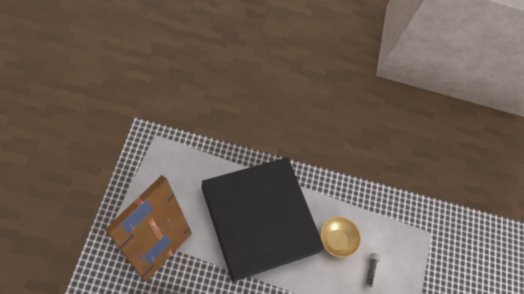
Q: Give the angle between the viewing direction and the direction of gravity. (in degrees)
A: 26
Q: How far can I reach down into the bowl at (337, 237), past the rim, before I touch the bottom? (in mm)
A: 27
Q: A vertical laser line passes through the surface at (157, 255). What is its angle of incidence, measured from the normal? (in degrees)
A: 72
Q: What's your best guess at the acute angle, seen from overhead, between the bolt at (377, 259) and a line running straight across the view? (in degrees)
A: 72
